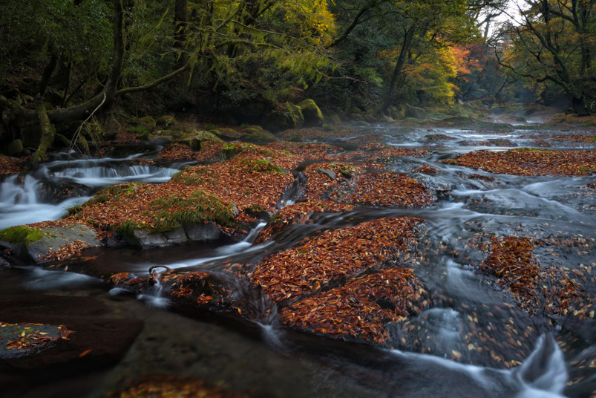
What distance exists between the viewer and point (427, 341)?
150 inches

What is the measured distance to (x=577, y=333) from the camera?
12.5ft

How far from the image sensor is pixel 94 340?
3704 millimetres

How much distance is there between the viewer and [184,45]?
593 inches

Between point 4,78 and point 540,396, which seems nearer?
point 540,396

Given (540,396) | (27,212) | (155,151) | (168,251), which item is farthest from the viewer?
(155,151)

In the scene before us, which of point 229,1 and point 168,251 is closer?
point 168,251

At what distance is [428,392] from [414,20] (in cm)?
2391

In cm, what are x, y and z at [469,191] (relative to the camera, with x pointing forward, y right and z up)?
(887, 413, 18)

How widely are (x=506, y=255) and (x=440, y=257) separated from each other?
33.4 inches

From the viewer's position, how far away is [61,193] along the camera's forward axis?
30.7 feet

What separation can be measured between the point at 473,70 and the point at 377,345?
60.4 meters

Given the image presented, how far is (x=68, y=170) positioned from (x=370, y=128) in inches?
750

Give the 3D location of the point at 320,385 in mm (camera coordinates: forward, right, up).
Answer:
(3256, 197, -1665)

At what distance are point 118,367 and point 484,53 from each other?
194ft

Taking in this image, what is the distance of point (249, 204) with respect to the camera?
319 inches

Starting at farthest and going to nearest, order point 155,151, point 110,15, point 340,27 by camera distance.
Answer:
point 340,27 → point 155,151 → point 110,15

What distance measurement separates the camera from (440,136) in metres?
20.6

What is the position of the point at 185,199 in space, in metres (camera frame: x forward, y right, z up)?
(7.29, -2.25, -0.01)

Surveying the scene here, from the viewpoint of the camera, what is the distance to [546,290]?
14.1ft

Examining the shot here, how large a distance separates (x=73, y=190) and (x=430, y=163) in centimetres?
1054

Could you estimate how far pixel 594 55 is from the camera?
28.1m

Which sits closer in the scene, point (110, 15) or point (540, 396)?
point (540, 396)
